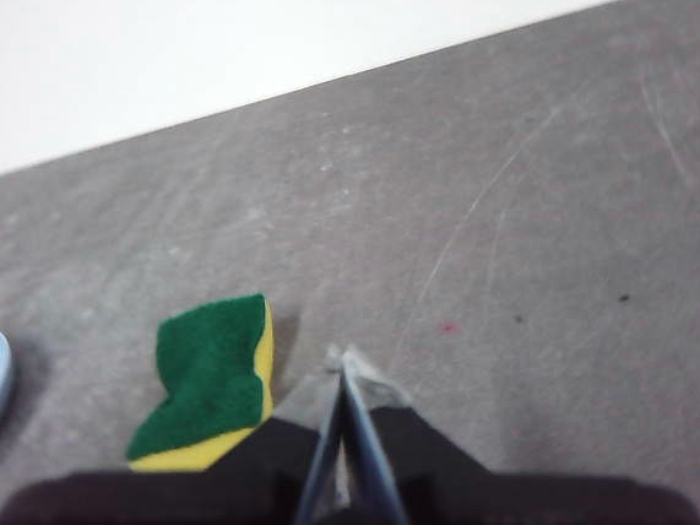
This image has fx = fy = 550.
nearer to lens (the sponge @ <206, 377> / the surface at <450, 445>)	The surface at <450, 445>.
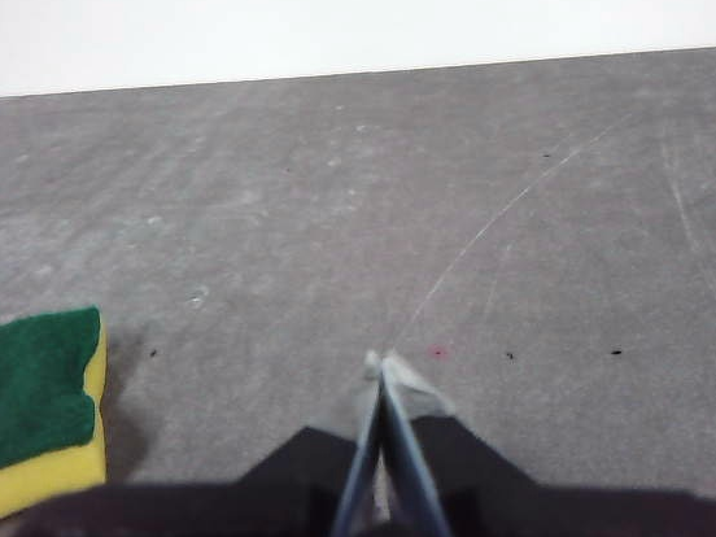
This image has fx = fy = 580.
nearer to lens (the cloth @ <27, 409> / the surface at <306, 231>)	The cloth @ <27, 409>.
